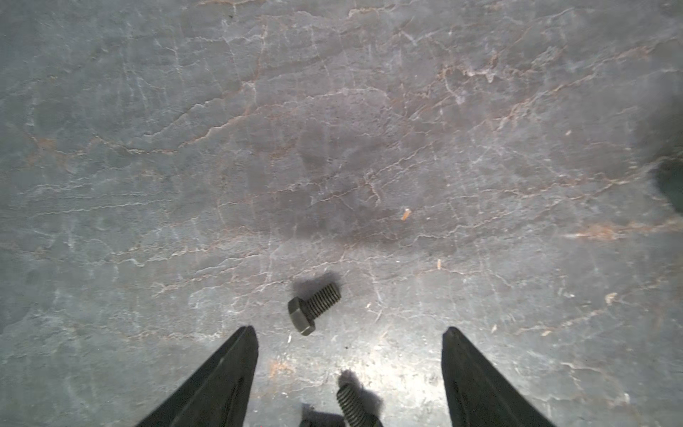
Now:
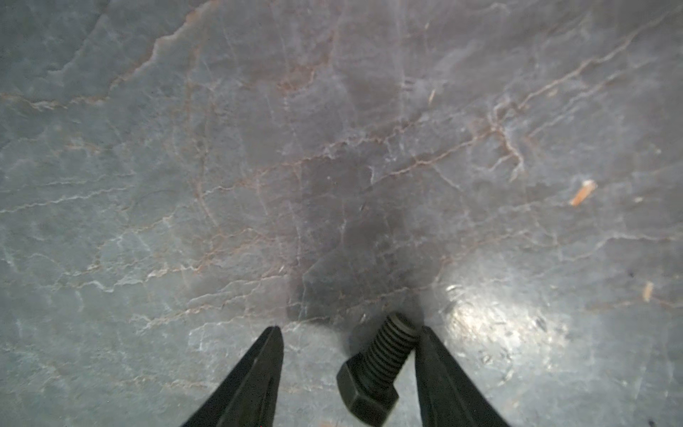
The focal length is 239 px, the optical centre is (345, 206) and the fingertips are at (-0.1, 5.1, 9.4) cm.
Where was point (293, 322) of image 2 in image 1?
[261, 285]
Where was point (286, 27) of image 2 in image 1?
[276, 130]
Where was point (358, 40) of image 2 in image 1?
[308, 140]
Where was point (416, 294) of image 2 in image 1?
[331, 265]
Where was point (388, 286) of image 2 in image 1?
[317, 261]
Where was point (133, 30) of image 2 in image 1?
[199, 122]
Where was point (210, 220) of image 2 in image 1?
[220, 220]
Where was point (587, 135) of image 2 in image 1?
[404, 188]
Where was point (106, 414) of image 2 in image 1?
[105, 369]
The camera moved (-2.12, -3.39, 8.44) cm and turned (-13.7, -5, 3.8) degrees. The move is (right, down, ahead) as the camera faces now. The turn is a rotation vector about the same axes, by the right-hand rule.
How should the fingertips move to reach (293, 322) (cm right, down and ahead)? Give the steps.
In image 1: (261, 285)
Lens distortion: small
Corrected for the turn = (261, 285) rotated by (13.7, 5, -3.8) degrees = (290, 228)
Shift in y = 228 − 322 = -94 px
Pixels from centre = 228 − 206 = 22 px
Depth = (focal length × move down − pixels from centre × move ahead) / shift = (239 × (-3.39) − 22 × 8.44) / (-94) = (-810.21 − 185.68) / (-94) = -995.89 / (-94) = 10.6 cm
Right of the camera ≈ -2.3 cm
Down from the camera ≈ 4.8 cm
From the fingertips = (right, down, depth) − fingertips = (-2.3, 4.8, 10.6) − (-0.1, 5.1, 9.4) = (-2.2, -0.3, 1.2) cm
Would closing now pinch that exact spot? maybe
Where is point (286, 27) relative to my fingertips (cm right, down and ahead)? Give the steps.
In image 1: (276, 130)
Lens distortion: small
Corrected for the turn = (276, 130) rotated by (13.7, 5, -3.8) degrees = (285, 68)
Shift in y = 68 − 27 = 41 px
Pixels from centre = 68 − 206 = -138 px
Depth = (focal length × move down − pixels from centre × move ahead) / shift = (239 × (-3.39) − (-138) × 8.44) / 41 = (-810.21 − (-1164.72)) / 41 = 354.51 / 41 = 8.6 cm
Right of the camera ≈ -2.2 cm
Down from the camera ≈ -6.0 cm
From the fingertips = (right, down, depth) − fingertips = (-2.2, -6.0, 8.6) − (-0.1, 5.1, 9.4) = (-2.1, -11.1, -0.8) cm
Would closing now pinch that exact spot? no
